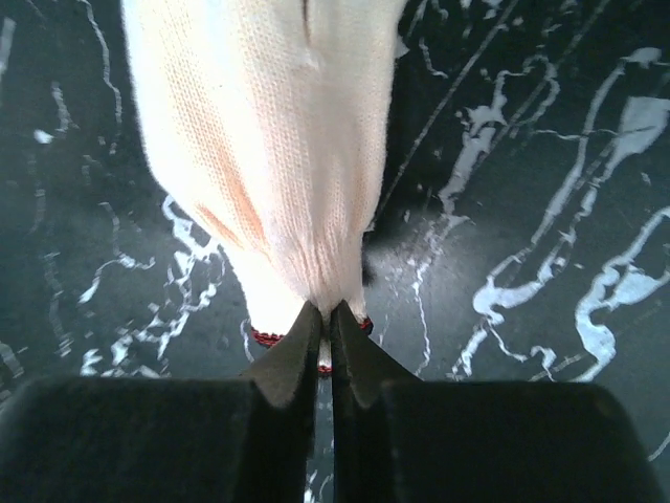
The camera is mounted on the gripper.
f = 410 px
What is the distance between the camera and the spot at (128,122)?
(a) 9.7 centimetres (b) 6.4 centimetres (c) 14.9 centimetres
c
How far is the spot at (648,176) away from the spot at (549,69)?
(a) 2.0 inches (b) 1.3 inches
a
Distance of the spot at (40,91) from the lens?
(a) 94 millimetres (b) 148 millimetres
b
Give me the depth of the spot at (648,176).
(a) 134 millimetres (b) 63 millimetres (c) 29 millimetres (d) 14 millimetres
a
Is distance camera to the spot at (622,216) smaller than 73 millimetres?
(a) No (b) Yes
a
